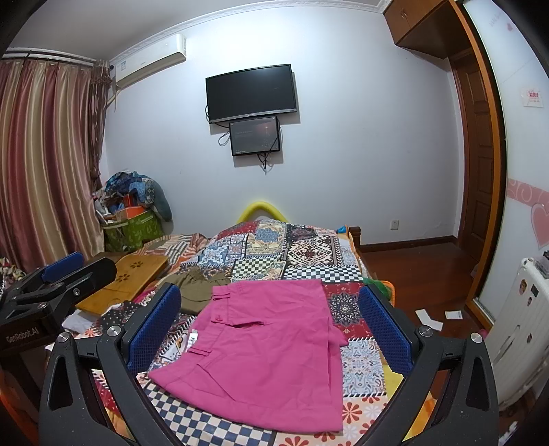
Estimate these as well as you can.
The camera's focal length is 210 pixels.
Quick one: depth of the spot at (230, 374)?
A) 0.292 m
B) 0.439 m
A) 0.292 m
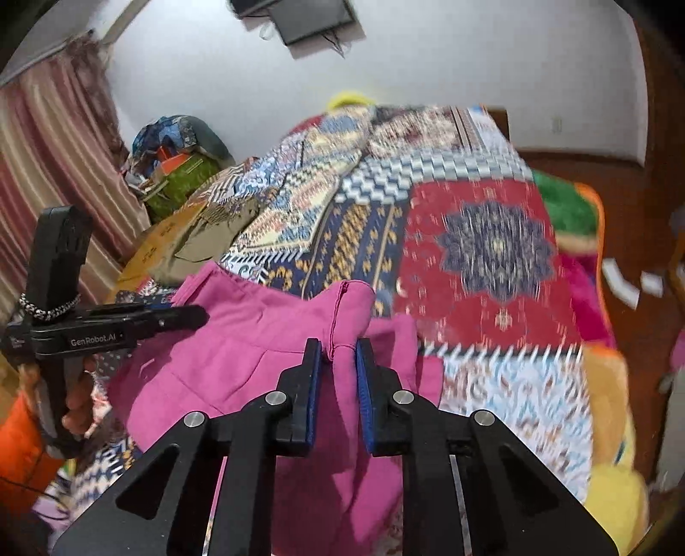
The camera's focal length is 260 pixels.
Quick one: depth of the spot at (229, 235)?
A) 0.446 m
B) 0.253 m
A) 0.446 m
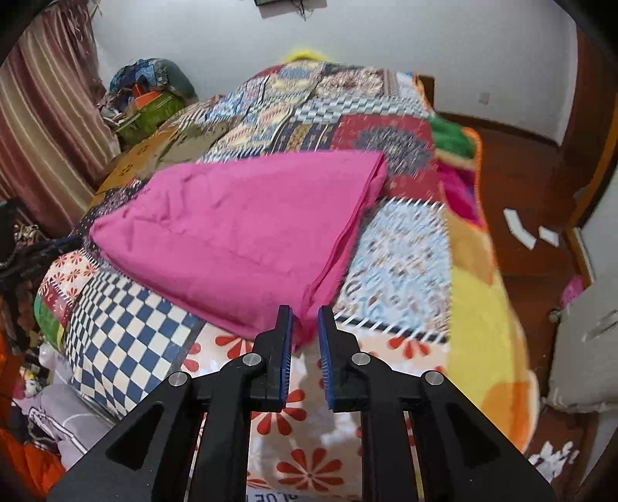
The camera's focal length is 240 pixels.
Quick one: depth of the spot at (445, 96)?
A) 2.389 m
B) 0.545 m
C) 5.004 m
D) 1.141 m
D) 1.141 m
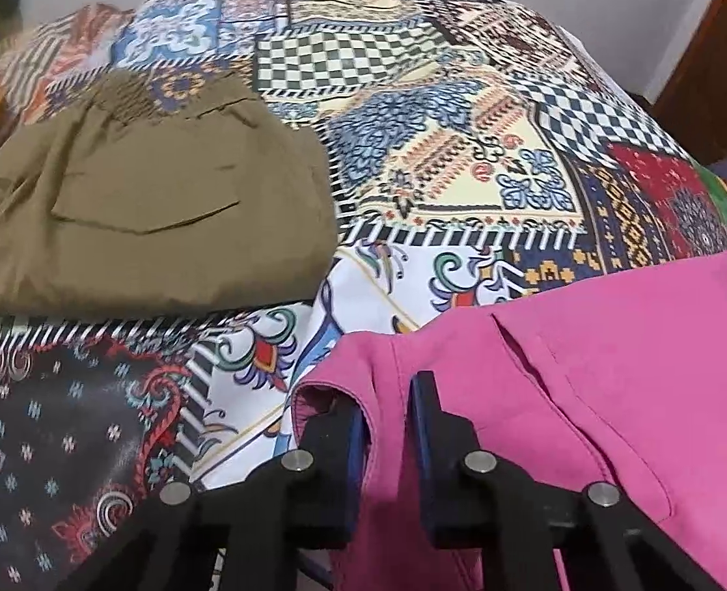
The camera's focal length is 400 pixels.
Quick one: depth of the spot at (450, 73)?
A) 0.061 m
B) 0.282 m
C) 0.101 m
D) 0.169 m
B) 0.282 m
